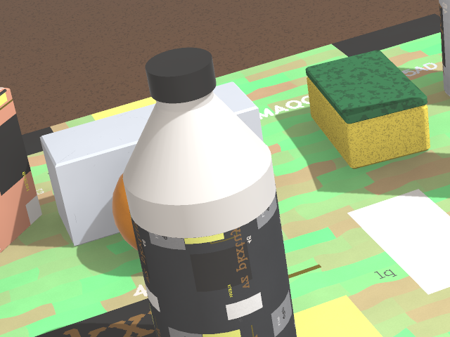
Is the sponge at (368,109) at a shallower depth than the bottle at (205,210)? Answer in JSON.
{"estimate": false}
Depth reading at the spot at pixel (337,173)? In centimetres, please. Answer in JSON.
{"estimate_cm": 76.3}
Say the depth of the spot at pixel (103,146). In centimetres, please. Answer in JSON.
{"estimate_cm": 71.3}
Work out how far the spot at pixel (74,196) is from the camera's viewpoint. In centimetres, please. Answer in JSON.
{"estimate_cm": 71.4}
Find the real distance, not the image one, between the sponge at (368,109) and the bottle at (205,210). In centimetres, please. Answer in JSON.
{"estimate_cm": 25.7}
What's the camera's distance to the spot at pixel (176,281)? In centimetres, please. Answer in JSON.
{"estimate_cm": 54.1}
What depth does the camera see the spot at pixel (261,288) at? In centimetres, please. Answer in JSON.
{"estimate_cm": 54.8}
